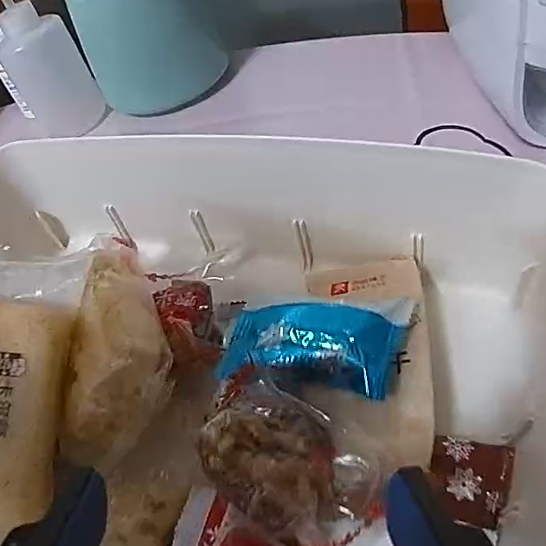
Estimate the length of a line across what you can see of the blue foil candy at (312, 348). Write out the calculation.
Actual size ≈ 3.5 cm
Edge pixels: (307, 384), (319, 301)
Size in the image = √((319 − 307)² + (384 − 301)²) = 84 px
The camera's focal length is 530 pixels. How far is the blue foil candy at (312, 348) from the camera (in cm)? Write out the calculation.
Depth = focal length × actual size / size in the image = 530 × 3.5 / 84 = 22.1 cm
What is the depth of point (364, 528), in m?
0.186
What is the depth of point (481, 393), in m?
0.221
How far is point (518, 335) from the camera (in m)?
0.227
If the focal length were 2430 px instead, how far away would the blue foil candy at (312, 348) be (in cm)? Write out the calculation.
Depth = focal length × actual size / size in the image = 2430 × 3.5 / 84 = 101.2 cm
